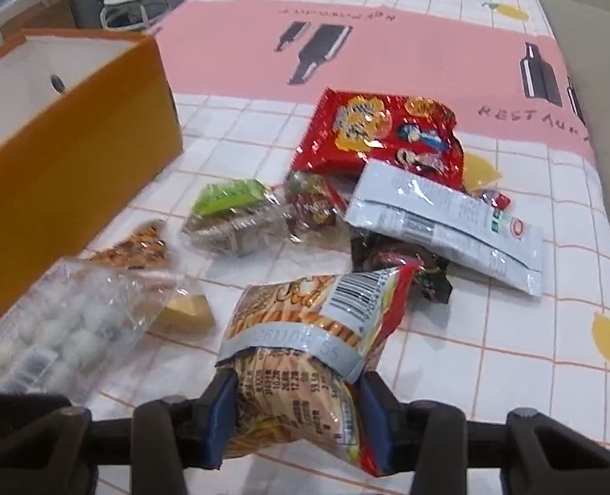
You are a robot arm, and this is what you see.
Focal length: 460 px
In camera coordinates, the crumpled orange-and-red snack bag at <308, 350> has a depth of 13 centimetres.
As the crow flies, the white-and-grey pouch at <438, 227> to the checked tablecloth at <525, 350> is 10 centimetres.
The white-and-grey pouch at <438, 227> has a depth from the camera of 29 centimetres.
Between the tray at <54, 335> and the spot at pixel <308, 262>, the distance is 19 centimetres.
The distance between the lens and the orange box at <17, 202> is 27 centimetres.
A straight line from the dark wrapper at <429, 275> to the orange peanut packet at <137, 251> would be 19 centimetres long.
